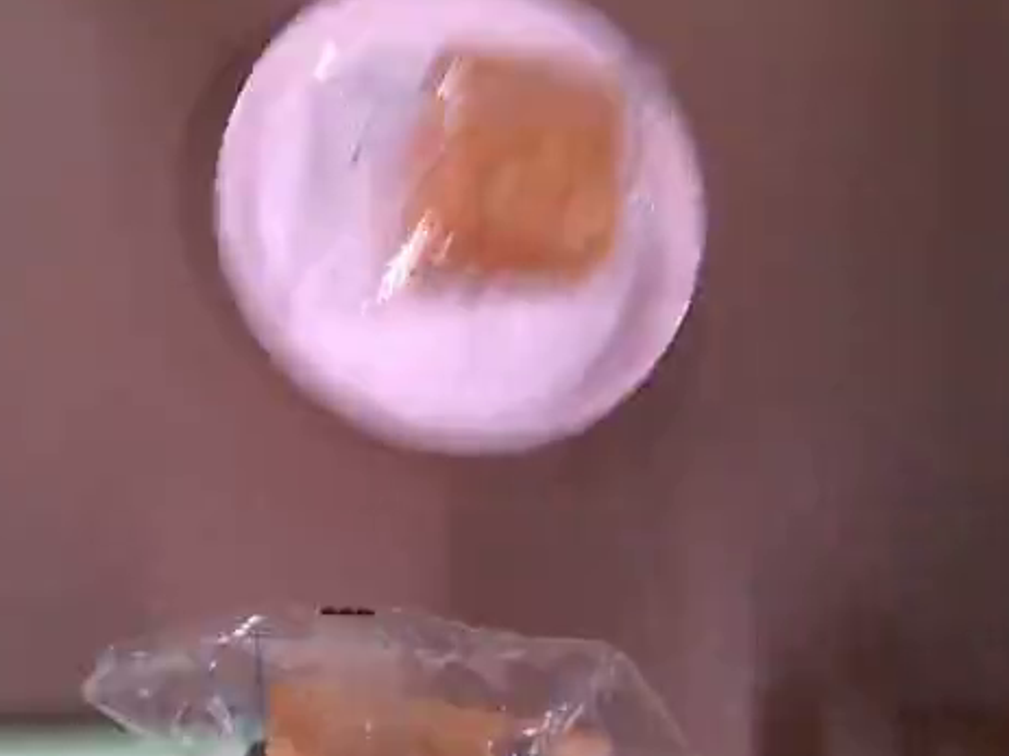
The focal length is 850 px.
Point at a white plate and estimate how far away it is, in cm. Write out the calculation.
Position in the image: (500, 375)
Edge pixels: (216, 209), (702, 209)
Size in the image = 702 - 216 = 486 px
Actual size: about 19.0 cm
Distance from the camera = focal length * actual size / size in the image = 850 * 19.0 / 486 = 33.2 cm
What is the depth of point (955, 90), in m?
0.398
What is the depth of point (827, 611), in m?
0.348
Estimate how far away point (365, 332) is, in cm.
32.1
